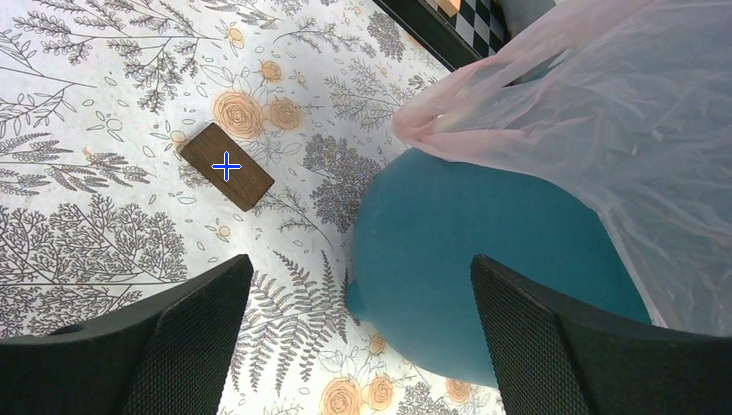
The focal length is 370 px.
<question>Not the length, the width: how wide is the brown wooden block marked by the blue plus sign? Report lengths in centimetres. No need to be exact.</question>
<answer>3 cm</answer>
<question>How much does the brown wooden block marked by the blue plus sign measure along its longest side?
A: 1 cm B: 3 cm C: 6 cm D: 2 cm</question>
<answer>C: 6 cm</answer>
